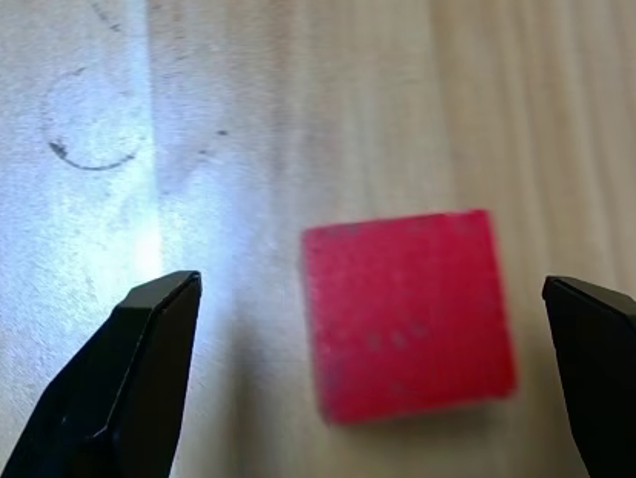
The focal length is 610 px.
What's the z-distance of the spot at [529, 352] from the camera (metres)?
around 0.161 m
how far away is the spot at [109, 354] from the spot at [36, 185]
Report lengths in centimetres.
around 9.0 cm
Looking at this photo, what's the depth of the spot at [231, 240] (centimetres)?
around 16.3 cm
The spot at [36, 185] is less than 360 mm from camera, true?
yep
